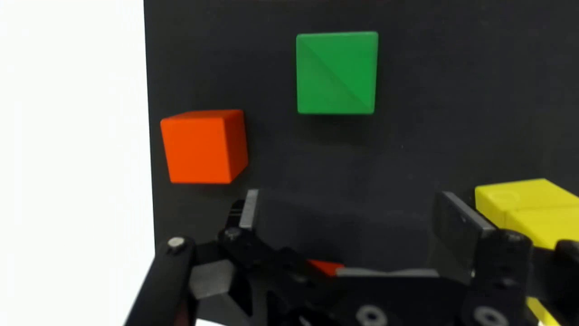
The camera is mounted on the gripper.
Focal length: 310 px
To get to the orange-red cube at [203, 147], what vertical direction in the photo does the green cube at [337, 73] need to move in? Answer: down
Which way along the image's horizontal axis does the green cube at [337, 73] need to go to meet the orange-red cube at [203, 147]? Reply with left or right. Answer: left
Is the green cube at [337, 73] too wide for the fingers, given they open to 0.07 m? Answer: Nope.
